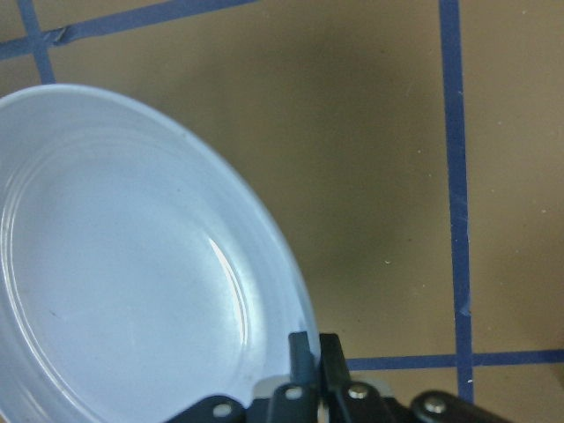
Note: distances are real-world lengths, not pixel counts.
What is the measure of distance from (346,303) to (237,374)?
0.099 meters

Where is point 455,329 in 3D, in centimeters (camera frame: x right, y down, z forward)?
(10.8, 7.7, 26.1)

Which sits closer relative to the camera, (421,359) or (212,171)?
(212,171)

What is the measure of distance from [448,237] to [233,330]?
0.139 m

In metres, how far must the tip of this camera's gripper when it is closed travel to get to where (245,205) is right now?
0.068

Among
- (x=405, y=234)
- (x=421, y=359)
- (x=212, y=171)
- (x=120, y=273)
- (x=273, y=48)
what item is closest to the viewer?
(x=212, y=171)

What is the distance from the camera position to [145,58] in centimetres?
24.0

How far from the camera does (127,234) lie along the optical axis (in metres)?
0.189

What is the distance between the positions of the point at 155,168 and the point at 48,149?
0.048 metres

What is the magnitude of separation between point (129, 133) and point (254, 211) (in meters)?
0.061

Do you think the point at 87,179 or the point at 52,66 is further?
the point at 52,66

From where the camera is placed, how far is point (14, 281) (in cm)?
20.2

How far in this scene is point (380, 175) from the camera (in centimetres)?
24.0

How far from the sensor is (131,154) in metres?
0.173

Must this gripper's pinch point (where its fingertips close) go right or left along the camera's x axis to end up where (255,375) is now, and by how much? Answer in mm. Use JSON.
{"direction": "left", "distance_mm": 26}

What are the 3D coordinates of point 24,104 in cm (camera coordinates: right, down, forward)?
(-10.5, -4.2, 16.2)

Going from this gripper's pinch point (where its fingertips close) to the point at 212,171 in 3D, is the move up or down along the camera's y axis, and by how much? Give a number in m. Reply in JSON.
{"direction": "up", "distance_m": 0.075}

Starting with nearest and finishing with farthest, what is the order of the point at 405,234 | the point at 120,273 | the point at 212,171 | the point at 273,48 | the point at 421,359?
the point at 212,171, the point at 120,273, the point at 273,48, the point at 405,234, the point at 421,359

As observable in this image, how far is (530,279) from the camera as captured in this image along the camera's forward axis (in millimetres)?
244

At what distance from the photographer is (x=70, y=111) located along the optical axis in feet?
0.544

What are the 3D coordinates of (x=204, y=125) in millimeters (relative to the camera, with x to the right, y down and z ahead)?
(-50, -50, 247)

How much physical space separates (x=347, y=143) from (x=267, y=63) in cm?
6.4

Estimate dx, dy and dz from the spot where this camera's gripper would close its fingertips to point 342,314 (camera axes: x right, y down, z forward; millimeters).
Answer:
(26, 10, 110)

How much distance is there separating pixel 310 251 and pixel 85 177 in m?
0.137

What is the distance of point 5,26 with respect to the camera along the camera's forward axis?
24.8 centimetres

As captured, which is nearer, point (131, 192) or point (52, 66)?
point (131, 192)

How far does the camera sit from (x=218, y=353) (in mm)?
192
